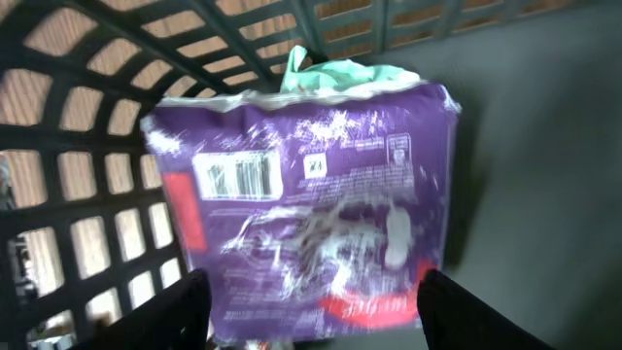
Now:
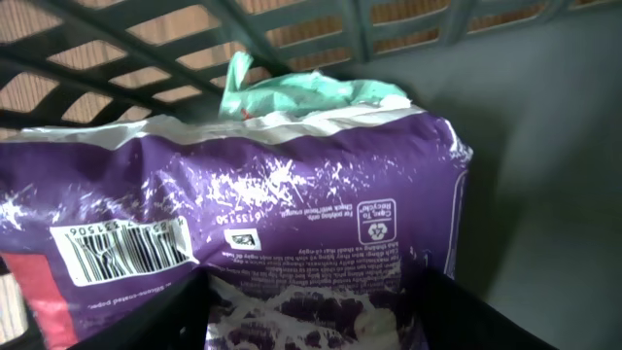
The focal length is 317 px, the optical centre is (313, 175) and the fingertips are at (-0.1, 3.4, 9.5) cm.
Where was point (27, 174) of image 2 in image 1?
[180, 124]
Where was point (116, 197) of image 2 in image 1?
[232, 138]
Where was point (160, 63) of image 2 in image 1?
[244, 53]
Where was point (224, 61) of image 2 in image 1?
[283, 53]
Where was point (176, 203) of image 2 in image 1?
[273, 140]
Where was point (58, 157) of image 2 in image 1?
[195, 115]
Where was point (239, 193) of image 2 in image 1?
[314, 133]
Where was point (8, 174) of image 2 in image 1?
[169, 124]
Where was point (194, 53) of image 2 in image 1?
[267, 47]
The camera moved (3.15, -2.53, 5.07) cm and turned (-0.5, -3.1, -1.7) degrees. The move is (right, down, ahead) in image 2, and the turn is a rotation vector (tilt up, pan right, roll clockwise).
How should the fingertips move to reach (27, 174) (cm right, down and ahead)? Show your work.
In image 1: (180, 124)
Lens distortion: small
Without the rotation = (180, 124) rotated by (0.5, 3.1, 1.7) degrees = (201, 119)
Shift in x = 201 - 27 = 174 px
Pixels from centre = 201 - 313 = -112 px
Depth = (focal length × move right - pixels from centre × move ahead) / shift = (317 × 3.15 - (-112) × 5.07) / 174 = (998.55 - (-567.84)) / 174 = 1566.39 / 174 = 9.0 cm
Right of the camera ≈ -8.3 cm
Down from the camera ≈ 0.0 cm
From the fingertips = (right, down, depth) - fingertips = (-8.3, 0.0, 9.0) - (-0.1, 3.4, 9.5) = (-8.2, -3.4, -0.5) cm
If I closed now, would that point be between the fingertips? no
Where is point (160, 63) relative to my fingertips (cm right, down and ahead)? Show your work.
In image 1: (244, 53)
Lens distortion: small
Without the rotation = (244, 53) rotated by (0.5, 3.1, 1.7) degrees = (265, 49)
Shift in x = 265 - 160 = 105 px
Pixels from centre = 265 - 313 = -48 px
Depth = (focal length × move right - pixels from centre × move ahead) / shift = (317 × 3.15 - (-48) × 5.07) / 105 = (998.55 - (-243.36)) / 105 = 1241.91 / 105 = 11.8 cm
Right of the camera = (x - centre x) × depth / focal length = (160 - 313) × 11.8 / 317 = -5.7 cm
Down from the camera = (y - centre y) × depth / focal length = (63 - 175) × 11.8 / 317 = -4.2 cm
From the fingertips = (right, down, depth) - fingertips = (-5.7, -4.2, 11.8) - (-0.1, 3.4, 9.5) = (-5.6, -7.6, 2.3) cm
If I closed now, would that point be between the fingertips? no
